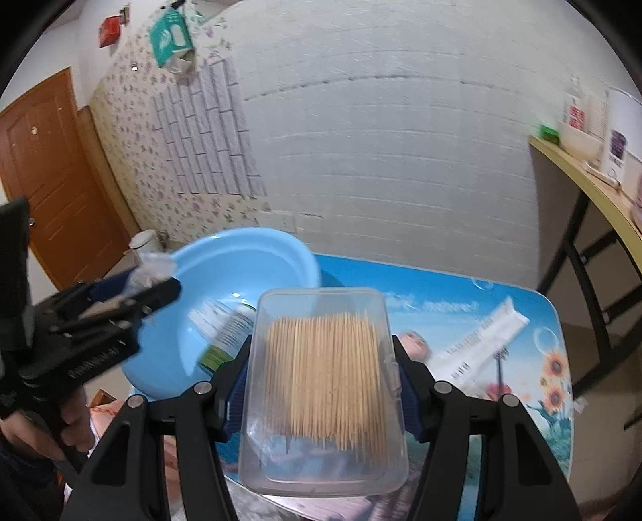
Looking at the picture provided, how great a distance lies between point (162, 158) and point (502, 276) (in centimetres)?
169.4

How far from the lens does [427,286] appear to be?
339 millimetres

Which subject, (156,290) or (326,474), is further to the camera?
(156,290)

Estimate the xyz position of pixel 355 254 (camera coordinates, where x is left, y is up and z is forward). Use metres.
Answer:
(-0.130, 0.080, 0.959)

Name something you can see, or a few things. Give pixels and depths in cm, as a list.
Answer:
- table (521, 304): 28.0 cm
- toothpick box (325, 384): 9.5 cm

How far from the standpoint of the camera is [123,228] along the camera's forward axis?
167.8 cm

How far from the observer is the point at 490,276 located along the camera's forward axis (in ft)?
2.409

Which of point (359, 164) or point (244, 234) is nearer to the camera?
point (244, 234)

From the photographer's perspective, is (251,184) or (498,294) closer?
(498,294)

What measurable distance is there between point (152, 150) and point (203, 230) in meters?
0.597

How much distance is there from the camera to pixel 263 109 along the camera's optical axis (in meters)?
0.671

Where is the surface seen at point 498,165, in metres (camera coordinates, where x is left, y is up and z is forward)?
(-0.486, 0.301, 0.495)

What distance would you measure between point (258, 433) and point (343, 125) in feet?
2.451

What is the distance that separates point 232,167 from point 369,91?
63.3cm

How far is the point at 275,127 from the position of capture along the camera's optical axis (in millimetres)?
707

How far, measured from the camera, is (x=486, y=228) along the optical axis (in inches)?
25.09

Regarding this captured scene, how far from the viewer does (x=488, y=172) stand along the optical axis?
20.61 inches

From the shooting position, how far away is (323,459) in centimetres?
7.4
